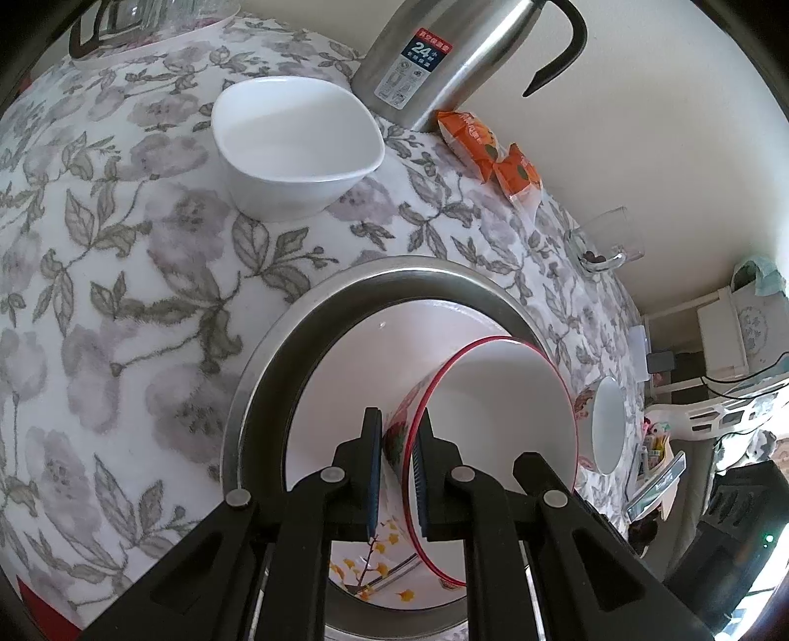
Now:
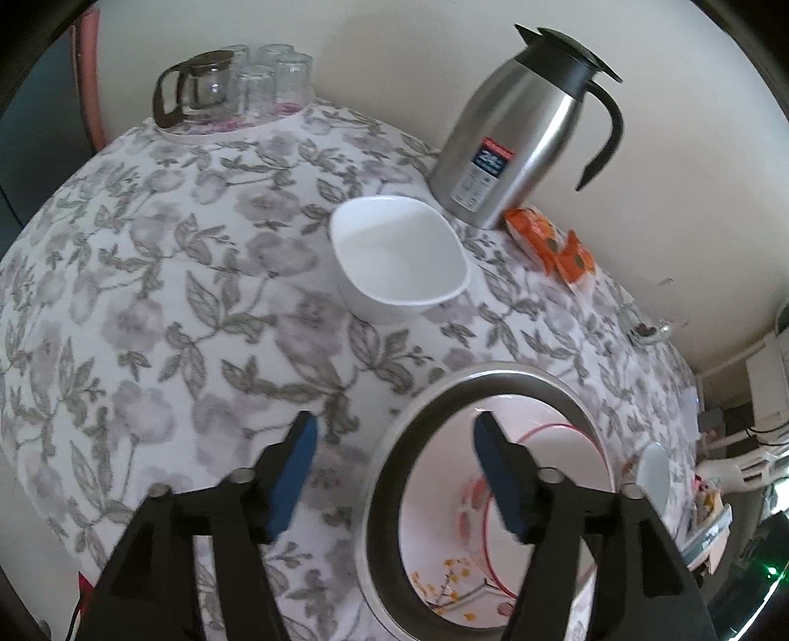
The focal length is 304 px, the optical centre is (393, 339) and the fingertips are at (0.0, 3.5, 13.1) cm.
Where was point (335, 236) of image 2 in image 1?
[219, 119]
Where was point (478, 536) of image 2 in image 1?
[399, 498]
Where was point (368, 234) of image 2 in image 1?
[262, 118]
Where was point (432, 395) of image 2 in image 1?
[324, 297]
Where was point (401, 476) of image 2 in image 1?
[287, 411]
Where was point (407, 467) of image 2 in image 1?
[293, 398]
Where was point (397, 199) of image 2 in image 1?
[303, 80]
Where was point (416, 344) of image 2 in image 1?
[317, 245]
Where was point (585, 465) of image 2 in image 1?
[542, 390]
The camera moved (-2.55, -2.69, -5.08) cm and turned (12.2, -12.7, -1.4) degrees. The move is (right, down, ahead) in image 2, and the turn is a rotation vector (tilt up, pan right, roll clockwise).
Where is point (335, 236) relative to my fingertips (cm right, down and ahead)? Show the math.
Same point in image 1: (219, 119)
Lens distortion: too large to triangulate
Estimated depth ≈ 21.2 cm
Right of the camera ≈ -4.3 cm
Down from the camera ≈ -7.6 cm
Offset = (right, down, depth) - fingertips = (-4.3, -7.6, 21.2) - (0.0, 3.5, 13.1) = (-4.3, -11.1, 8.1) cm
Between the fingers? no
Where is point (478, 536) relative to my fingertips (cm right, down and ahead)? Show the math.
Same point in image 1: (399, 498)
Lens distortion: too large to triangulate
Estimated depth ≈ 13.0 cm
Right of the camera ≈ 4.5 cm
Down from the camera ≈ 10.3 cm
Offset = (right, down, depth) - fingertips = (4.5, 10.3, 13.0) - (0.0, 3.5, 13.1) = (4.5, 6.8, -0.1) cm
Between the fingers? no
